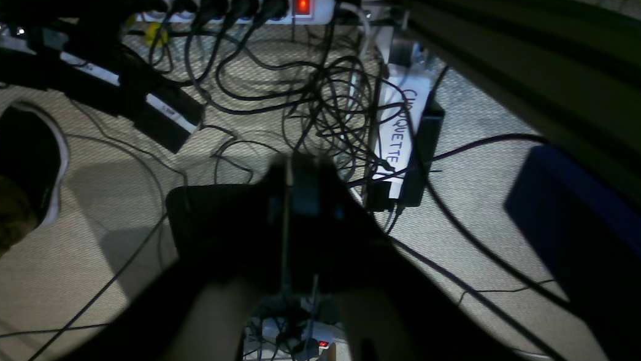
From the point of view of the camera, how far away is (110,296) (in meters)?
0.992

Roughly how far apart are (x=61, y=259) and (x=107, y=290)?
0.523 feet

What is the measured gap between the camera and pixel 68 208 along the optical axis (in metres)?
0.831

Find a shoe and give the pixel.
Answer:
[28,156]

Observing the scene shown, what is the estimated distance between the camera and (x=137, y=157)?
761 mm

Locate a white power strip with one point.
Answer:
(322, 5)

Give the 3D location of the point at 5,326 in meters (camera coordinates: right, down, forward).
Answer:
(-1.115, 0.518, 1.079)

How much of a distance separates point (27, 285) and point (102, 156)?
0.600 metres

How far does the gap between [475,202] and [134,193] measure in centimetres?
86.2

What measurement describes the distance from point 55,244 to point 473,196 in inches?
45.06

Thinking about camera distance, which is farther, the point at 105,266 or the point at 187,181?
the point at 105,266

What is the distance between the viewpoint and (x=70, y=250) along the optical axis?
35.33 inches

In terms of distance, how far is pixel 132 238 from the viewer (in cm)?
87.6

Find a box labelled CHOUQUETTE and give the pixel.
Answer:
(399, 132)

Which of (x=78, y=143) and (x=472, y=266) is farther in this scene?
(x=472, y=266)

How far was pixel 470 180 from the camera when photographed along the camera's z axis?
83.7 cm

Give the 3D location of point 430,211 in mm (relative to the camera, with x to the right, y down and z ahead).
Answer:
(287, 83, 886)

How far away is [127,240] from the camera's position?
0.879 metres

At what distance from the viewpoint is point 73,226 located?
0.859 m
